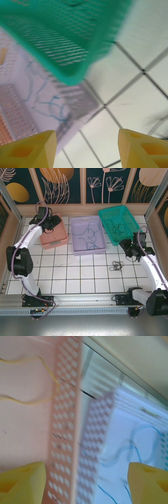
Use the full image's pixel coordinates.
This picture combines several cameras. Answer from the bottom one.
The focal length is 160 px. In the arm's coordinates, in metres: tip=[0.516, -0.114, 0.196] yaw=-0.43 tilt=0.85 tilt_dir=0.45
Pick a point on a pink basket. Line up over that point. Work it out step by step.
Pink basket: at (63, 414)
Where the gripper would land: (16, 448)
Error right in the picture ~ 0.055 m
Error up in the picture ~ 0.051 m
Picture right, in the arm's axes = (cos(yaw), sin(yaw)) = (cos(-0.43), sin(-0.43)) = (0.909, -0.417)
Picture up, in the arm's axes = (-sin(yaw), cos(yaw)) = (0.417, 0.909)
Move = error right * picture right + error up * picture up = 0.055 * (0.909, -0.417) + 0.051 * (0.417, 0.909) = (0.071, 0.023) m
Goal = tip + move = (0.516, -0.114) + (0.071, 0.023) = (0.587, -0.091) m
Length of the move = sqrt(0.071**2 + 0.023**2) = 0.075 m
Lined up before moving (within 0.02 m)? 0.075 >= 0.02, so no
